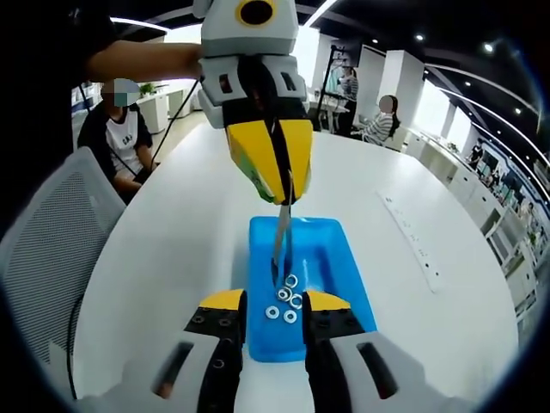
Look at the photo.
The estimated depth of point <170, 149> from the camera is 83 inches.
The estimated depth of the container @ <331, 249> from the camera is 10 inches.
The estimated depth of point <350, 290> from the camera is 7 inches.
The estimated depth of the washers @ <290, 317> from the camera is 7 inches.
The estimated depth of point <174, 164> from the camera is 16 inches.
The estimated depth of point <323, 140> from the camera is 26 inches.
